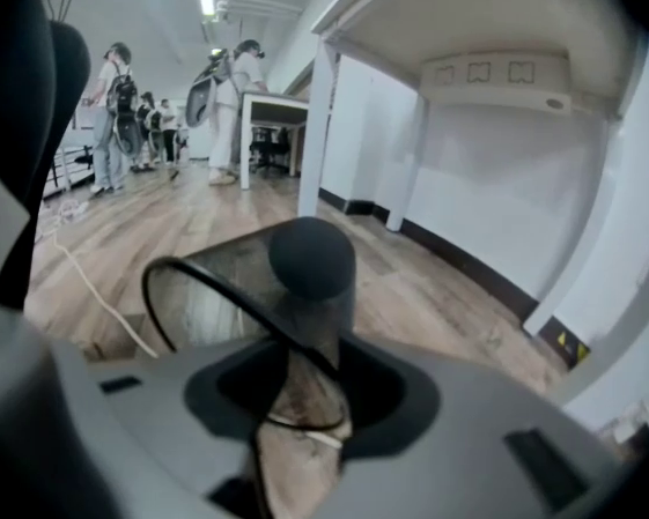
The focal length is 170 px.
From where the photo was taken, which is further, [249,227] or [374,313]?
[249,227]

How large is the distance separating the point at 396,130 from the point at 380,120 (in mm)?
103

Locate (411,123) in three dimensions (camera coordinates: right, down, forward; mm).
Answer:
(451, -679, 686)

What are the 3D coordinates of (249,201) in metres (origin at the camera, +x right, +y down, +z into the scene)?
(-0.463, -0.356, 0.977)

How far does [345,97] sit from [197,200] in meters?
1.126

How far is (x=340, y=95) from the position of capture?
857mm

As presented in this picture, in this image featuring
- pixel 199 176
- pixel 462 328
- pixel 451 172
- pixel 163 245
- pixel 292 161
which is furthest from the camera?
pixel 292 161

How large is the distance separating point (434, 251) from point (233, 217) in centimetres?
93.9

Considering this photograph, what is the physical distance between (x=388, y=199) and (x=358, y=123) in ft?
1.501

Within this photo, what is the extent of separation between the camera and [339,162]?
100.0cm

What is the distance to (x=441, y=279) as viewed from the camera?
0.560 m

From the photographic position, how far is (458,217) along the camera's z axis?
60.5cm

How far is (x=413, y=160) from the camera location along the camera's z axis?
2.269 feet

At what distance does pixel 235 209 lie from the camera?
0.822 m

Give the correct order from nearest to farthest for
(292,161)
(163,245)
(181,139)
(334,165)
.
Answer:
(163,245) < (334,165) < (292,161) < (181,139)

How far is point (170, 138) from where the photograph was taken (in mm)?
2681

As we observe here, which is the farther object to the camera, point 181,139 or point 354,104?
point 181,139

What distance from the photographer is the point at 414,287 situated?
49.6 cm

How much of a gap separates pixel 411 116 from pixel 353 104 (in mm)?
335

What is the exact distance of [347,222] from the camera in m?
0.894

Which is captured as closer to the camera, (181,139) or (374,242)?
(374,242)

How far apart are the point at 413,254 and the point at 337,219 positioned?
16.95 inches

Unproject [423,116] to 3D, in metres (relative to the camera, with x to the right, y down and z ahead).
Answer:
(0.457, -0.628, 0.577)
